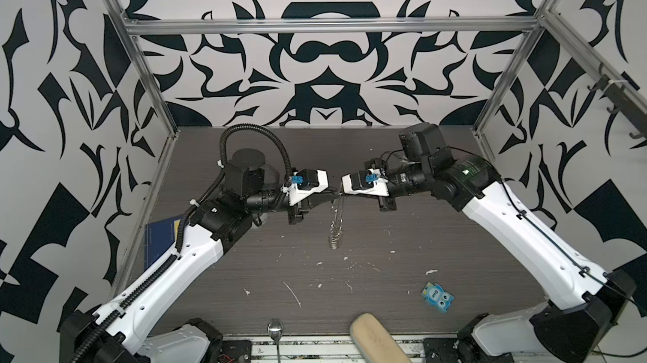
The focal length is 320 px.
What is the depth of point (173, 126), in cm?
124.7
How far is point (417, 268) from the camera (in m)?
0.891
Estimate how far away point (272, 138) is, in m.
0.503
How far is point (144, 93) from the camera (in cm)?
109.3
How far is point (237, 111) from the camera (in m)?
1.216
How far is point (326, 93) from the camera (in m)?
1.164
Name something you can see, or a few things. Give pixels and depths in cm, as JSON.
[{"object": "blue owl toy", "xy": [434, 293], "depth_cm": 83.4}]
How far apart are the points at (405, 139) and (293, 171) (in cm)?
21.5
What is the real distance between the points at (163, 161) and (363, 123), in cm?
76.6
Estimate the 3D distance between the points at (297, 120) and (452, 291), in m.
0.757
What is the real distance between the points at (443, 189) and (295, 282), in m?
0.522
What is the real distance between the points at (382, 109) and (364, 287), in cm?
65.4
